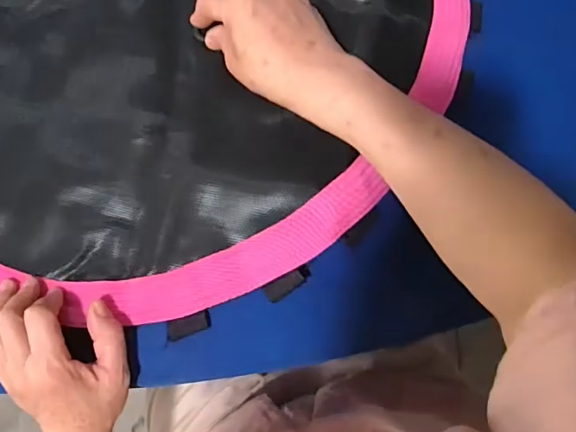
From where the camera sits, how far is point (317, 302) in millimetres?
427

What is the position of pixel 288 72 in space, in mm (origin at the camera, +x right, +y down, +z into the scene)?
(2, -98, 356)

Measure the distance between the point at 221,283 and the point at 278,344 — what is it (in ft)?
0.24

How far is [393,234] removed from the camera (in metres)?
0.43

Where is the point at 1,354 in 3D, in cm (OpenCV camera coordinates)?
(-21.4, 11.4, 35.8)

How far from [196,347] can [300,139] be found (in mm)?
189

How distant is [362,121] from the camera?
0.35m

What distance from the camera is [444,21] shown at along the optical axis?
1.516ft

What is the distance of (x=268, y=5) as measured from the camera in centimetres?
36.1

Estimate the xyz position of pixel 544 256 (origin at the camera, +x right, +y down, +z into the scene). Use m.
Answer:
(0.171, 0.031, 0.324)

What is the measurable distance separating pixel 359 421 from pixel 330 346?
78 millimetres

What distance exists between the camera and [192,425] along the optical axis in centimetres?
52.9

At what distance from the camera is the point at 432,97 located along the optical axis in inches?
17.68

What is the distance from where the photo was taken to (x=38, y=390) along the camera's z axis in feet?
1.16

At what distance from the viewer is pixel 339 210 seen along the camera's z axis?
0.41 meters

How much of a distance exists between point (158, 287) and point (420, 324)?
232mm
